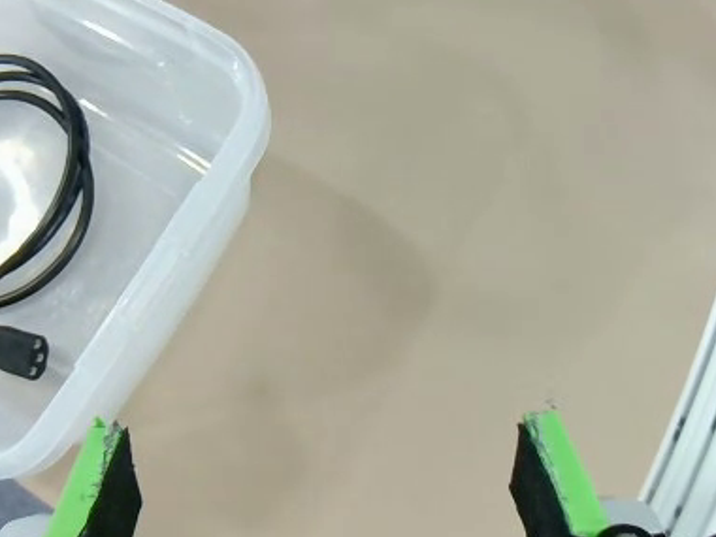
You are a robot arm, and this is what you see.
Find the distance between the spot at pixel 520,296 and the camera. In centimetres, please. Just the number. 36.5
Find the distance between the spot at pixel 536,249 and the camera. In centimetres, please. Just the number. 37.3
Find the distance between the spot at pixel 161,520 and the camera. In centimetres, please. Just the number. 32.6
